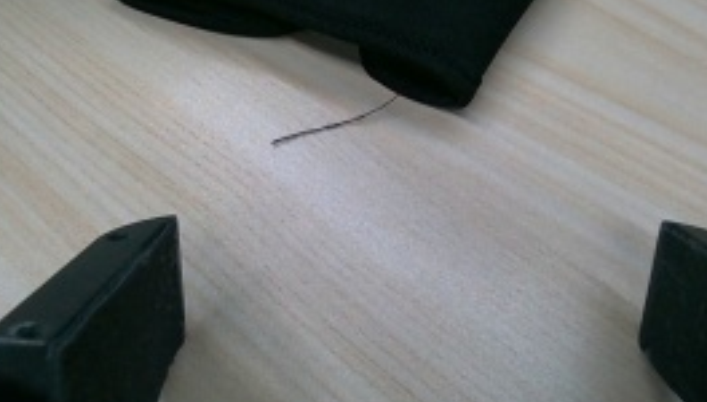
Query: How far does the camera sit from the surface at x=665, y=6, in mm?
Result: Roughly 143 millimeters.
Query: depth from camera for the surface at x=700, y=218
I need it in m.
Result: Roughly 0.114 meters.
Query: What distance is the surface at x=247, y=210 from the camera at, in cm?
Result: Roughly 11.5 centimeters.
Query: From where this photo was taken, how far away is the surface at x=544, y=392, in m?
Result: Roughly 0.098 meters.
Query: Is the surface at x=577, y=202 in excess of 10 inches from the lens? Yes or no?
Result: No.
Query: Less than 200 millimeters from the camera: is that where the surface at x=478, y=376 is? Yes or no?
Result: Yes.
